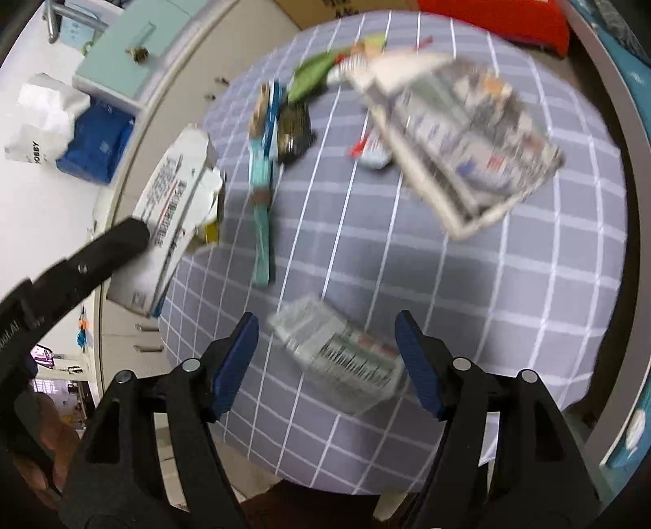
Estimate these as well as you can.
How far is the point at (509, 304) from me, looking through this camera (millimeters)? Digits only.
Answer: 111
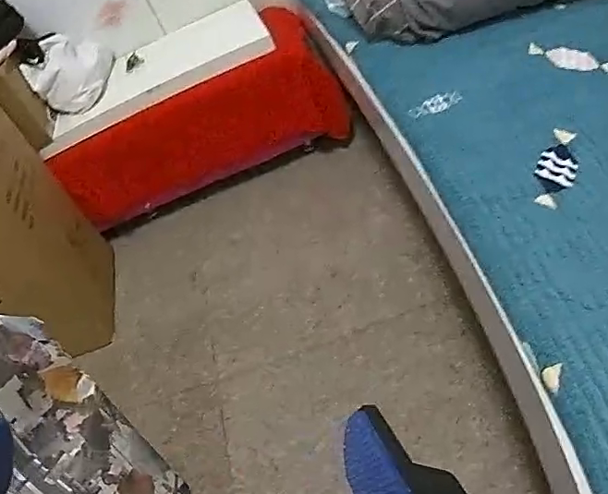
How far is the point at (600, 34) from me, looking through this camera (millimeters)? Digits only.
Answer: 959
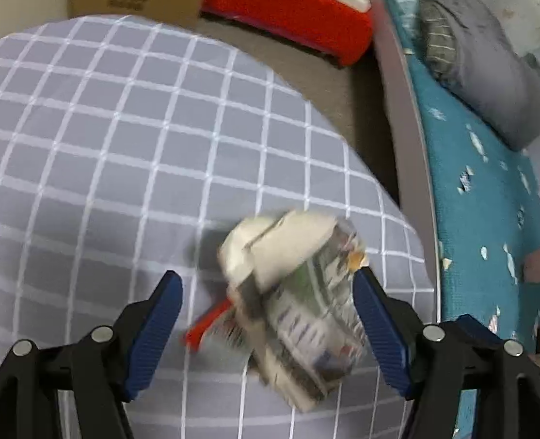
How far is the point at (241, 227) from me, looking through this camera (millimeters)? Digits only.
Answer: 154
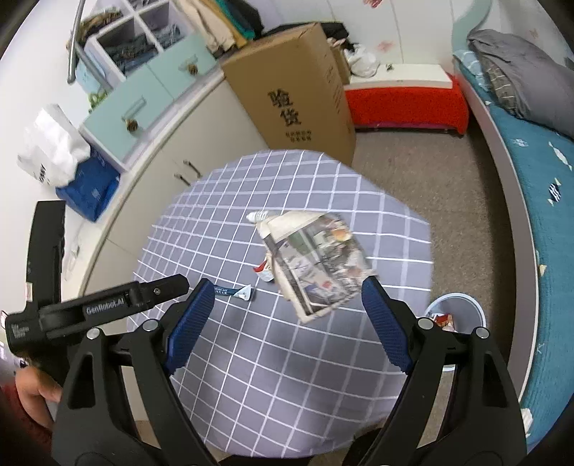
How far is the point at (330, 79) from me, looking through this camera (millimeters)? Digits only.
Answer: 886
